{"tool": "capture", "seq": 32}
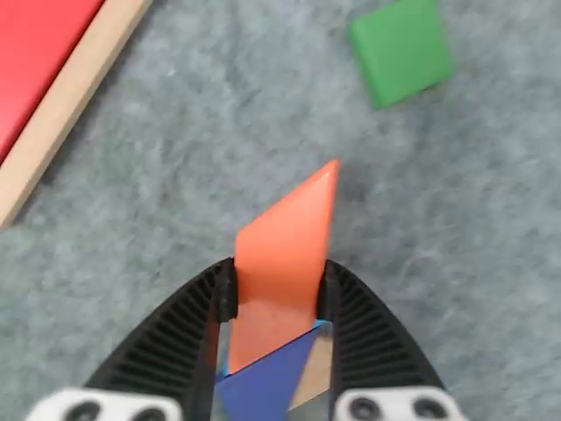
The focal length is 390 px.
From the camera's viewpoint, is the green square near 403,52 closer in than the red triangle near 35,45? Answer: no
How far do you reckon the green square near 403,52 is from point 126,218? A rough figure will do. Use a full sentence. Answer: The distance of the green square near 403,52 from point 126,218 is about 5 inches.
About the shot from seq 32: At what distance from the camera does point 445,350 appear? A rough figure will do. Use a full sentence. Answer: Point 445,350 appears at a camera distance of 8 inches.
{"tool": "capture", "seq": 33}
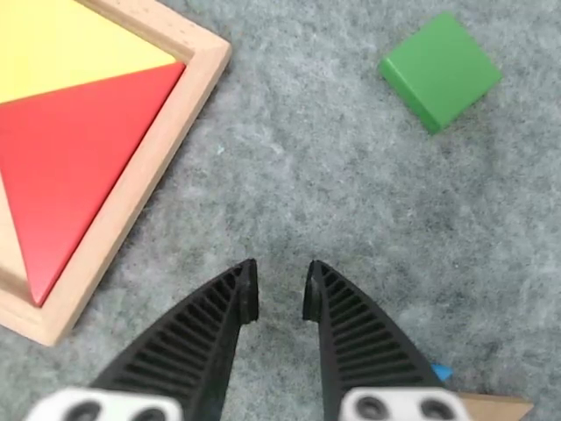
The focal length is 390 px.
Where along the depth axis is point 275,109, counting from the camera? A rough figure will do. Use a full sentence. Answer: From the lens, point 275,109 is about 6 inches away.
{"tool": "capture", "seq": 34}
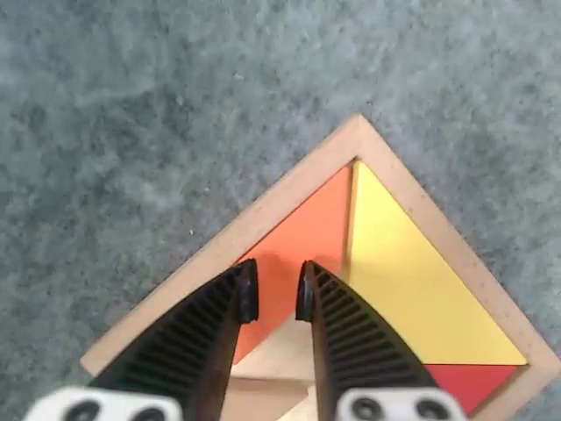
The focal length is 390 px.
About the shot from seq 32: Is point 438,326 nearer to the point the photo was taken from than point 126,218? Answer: no
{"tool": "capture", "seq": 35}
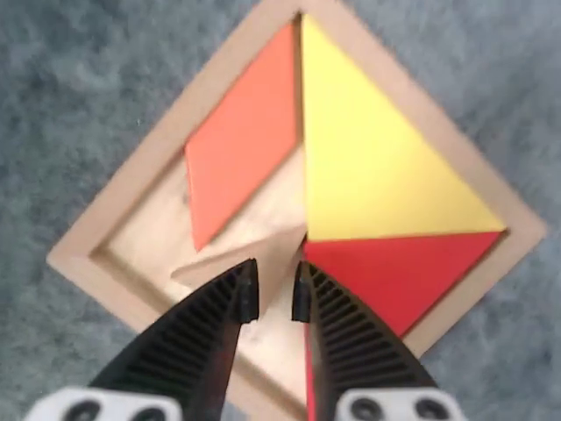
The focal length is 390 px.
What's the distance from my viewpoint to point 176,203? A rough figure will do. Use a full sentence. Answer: In this image, the depth of point 176,203 is roughly 5 inches.
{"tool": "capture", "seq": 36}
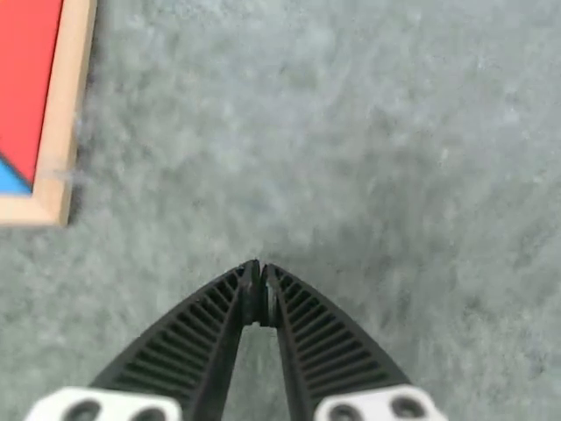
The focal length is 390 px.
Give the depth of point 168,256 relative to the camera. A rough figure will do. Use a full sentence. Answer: The distance from the camera to point 168,256 is 6 inches.
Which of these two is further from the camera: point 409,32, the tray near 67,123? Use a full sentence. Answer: Between point 409,32 and the tray near 67,123, the greater distance from the camera belongs to point 409,32.
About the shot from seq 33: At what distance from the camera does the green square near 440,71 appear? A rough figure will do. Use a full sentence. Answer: The green square near 440,71 has a depth from the camera of 6 inches.
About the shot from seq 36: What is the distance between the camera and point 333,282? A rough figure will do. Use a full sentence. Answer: Looking through the camera, point 333,282 is about 6 inches away.
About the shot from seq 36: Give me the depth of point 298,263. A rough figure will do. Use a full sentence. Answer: In camera coordinates, point 298,263 has a depth of 6 inches.
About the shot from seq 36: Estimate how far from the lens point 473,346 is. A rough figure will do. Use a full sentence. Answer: In camera coordinates, point 473,346 has a depth of 7 inches.
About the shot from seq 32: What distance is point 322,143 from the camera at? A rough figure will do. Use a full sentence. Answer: The camera's distance to point 322,143 comes out to 7 inches.
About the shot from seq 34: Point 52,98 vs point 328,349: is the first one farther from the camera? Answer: yes
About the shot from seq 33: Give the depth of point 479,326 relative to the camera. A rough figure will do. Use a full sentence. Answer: In camera coordinates, point 479,326 has a depth of 6 inches.
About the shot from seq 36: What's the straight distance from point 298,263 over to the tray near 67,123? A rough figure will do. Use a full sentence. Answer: distance from point 298,263 to the tray near 67,123 is roughly 4 inches
